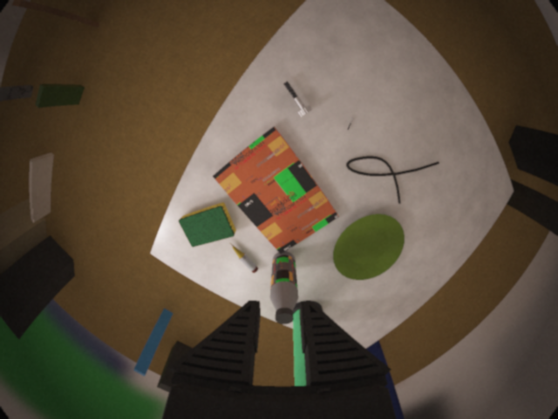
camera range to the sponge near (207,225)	40.6 centimetres
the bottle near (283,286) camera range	35.1 centimetres
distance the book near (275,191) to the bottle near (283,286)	17.1 centimetres
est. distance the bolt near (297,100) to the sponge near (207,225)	28.7 centimetres
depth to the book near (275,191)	39.0 centimetres
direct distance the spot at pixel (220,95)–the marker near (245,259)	106.4 centimetres
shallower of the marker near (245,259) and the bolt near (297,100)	the bolt
